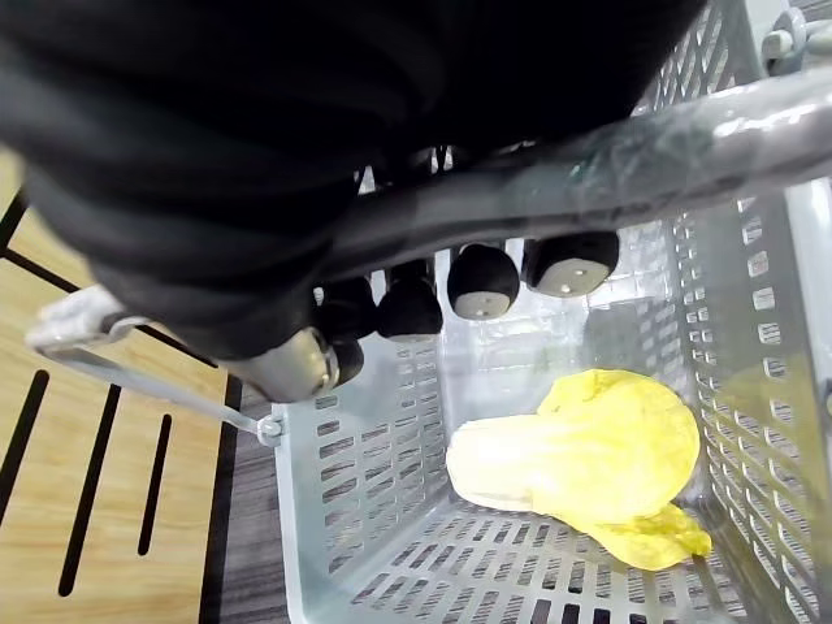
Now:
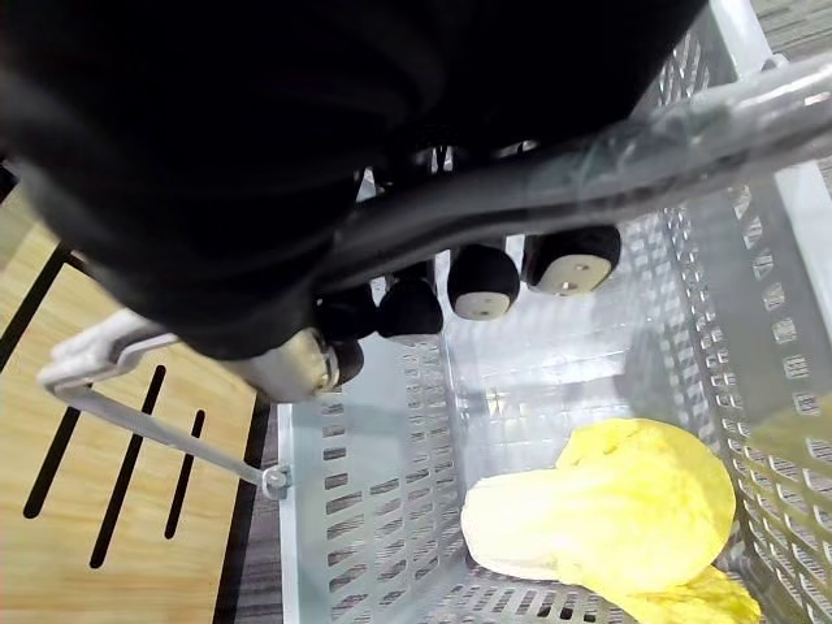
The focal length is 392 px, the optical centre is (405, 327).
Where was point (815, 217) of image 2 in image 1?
out of view
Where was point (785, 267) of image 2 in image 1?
out of view
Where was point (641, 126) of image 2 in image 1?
on the gripper
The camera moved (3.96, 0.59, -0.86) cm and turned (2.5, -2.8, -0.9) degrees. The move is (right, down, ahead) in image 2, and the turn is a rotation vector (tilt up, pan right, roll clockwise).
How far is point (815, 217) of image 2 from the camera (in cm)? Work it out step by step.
Same point in image 1: out of view, so can't triangulate
Estimated depth ≈ 11.3 cm
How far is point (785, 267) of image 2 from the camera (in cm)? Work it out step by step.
Same point in image 1: out of view, so can't triangulate
Estimated depth ≈ 12.5 cm
